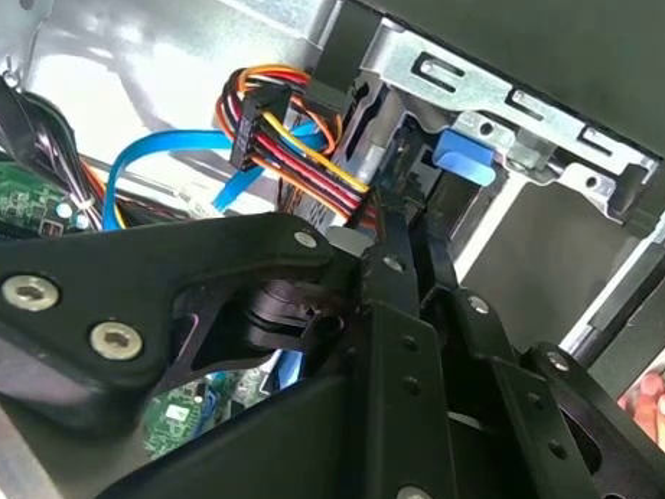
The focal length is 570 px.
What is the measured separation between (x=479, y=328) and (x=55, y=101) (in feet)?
0.862

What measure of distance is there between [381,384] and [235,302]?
38 mm

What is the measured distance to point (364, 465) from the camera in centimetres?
6.9

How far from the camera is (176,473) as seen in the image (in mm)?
66

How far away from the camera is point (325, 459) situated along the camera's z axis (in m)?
0.076

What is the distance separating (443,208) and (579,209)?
8.3 centimetres

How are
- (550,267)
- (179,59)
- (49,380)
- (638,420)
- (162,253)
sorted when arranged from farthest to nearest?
(638,420) → (179,59) → (550,267) → (162,253) → (49,380)

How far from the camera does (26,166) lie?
0.223 m

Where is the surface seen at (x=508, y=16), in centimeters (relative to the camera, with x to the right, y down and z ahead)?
(3.8, -5.0, 12.1)

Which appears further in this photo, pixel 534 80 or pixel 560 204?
pixel 560 204

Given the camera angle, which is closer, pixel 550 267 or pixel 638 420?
pixel 550 267

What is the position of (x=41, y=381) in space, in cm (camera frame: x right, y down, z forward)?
(-3.4, 1.6, 6.8)

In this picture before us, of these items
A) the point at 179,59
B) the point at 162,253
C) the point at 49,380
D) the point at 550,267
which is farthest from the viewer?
the point at 179,59

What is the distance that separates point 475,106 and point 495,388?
0.231 feet

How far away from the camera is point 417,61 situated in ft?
0.423

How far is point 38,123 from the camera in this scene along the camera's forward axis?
22.1cm

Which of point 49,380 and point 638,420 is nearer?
point 49,380

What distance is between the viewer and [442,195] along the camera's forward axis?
16.4 cm

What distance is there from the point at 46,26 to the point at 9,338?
0.260 meters

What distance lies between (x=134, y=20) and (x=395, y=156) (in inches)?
7.23

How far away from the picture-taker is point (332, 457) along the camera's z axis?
0.076 m

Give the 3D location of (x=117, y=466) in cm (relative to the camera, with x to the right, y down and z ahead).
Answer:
(-2.6, 2.6, 7.0)

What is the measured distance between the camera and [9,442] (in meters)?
0.070
